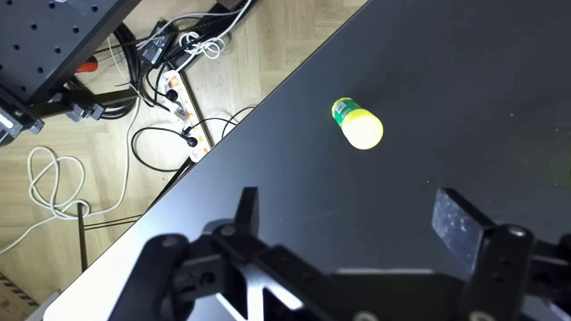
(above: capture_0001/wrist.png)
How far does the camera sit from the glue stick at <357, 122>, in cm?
27.9 cm

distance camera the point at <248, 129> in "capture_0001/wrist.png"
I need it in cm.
39.8 cm

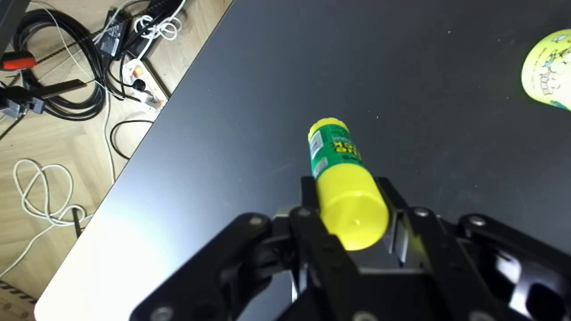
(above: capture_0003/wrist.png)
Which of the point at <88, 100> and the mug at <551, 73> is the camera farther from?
the point at <88, 100>

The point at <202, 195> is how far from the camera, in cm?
43.9 cm

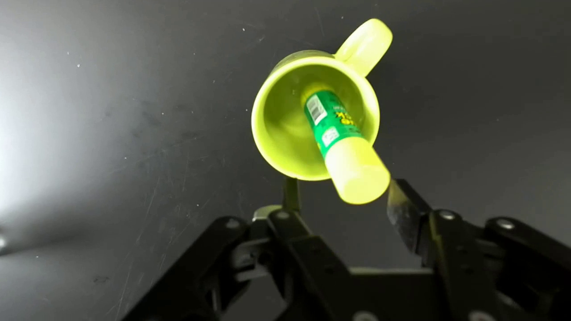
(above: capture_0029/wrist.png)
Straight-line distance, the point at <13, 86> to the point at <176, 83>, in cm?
15.7 cm

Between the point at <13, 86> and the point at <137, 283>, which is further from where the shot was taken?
the point at <137, 283>

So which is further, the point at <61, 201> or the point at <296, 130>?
the point at <61, 201>

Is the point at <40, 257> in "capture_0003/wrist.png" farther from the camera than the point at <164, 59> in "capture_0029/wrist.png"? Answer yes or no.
yes

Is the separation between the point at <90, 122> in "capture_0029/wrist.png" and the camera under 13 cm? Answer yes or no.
no

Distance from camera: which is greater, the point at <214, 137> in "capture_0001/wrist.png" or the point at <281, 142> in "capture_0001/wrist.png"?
the point at <214, 137> in "capture_0001/wrist.png"

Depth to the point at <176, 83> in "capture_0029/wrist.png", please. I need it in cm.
30.8 cm

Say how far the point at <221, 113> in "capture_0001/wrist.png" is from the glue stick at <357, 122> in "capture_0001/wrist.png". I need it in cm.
92.5 cm

